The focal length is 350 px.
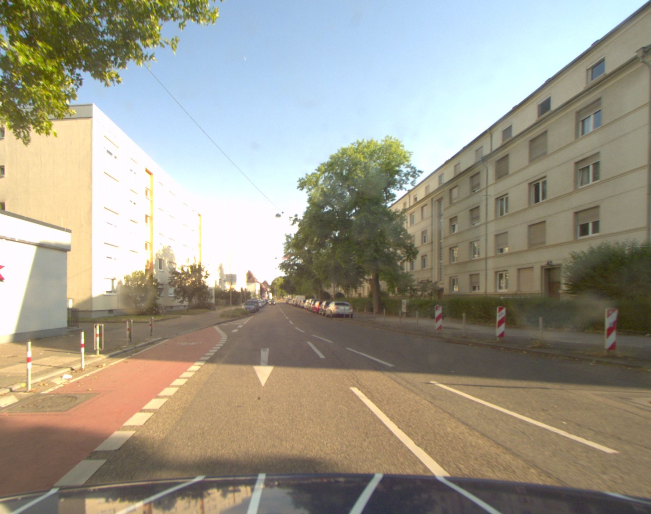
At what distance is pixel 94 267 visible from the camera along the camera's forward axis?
22590mm

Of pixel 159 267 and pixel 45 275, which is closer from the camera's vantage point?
pixel 45 275

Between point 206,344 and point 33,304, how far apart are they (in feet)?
21.3

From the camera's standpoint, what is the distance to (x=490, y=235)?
32.5 meters

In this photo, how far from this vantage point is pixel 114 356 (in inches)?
369

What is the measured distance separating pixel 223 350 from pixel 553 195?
24.3 metres

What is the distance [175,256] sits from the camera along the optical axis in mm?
39513

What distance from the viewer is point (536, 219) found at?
27588 millimetres

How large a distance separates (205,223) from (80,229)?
31295mm

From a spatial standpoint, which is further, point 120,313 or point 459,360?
point 120,313

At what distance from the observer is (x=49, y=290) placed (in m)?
11.6

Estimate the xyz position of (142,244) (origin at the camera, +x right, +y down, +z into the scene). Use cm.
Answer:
(-1755, -133, 3058)

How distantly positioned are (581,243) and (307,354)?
68.0ft

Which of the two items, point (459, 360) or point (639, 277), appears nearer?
point (459, 360)

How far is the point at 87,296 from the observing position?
72.7ft

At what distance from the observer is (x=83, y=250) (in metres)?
22.5

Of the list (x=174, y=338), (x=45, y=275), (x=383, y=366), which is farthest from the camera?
(x=174, y=338)

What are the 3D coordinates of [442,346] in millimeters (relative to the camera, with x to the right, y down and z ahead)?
(3998, 3238, 12996)

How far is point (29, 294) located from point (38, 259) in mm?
1377

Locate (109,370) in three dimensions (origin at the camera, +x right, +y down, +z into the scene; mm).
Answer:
(-5478, 2826, 7617)

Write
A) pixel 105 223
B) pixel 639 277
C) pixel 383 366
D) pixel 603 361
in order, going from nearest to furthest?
1. pixel 383 366
2. pixel 603 361
3. pixel 639 277
4. pixel 105 223

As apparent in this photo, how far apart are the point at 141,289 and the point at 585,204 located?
30551 mm

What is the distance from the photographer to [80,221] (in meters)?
22.7
